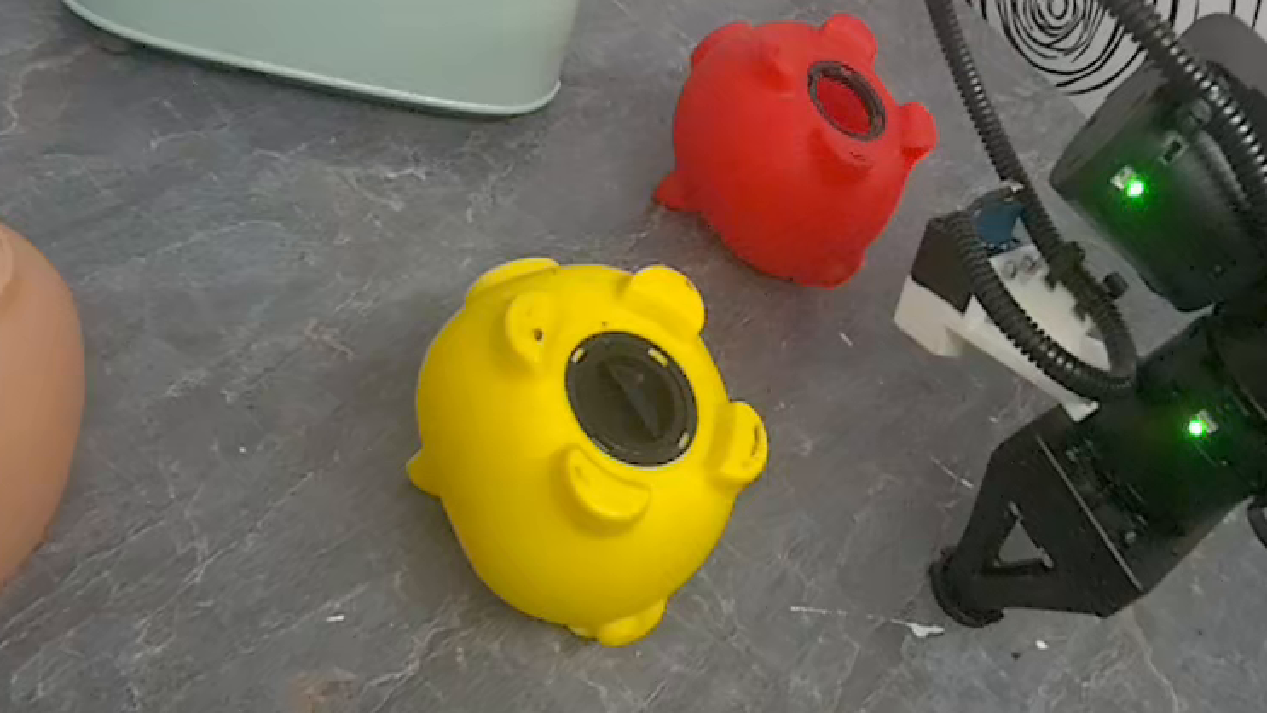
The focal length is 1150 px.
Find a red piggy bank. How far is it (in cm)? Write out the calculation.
Position in the image: (768, 173)
Edges: (724, 246), (861, 20)
Apparent size = sqrt((861 - 724)^2 + (246 - 20)^2) = 264 px
Actual size ≈ 12.2 cm
Distance from the camera = focal length * actual size / apparent size = 1150 * 12.2 / 264 = 53.1 cm
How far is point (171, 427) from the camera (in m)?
0.406
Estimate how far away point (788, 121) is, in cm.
50.9
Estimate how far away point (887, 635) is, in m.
0.458
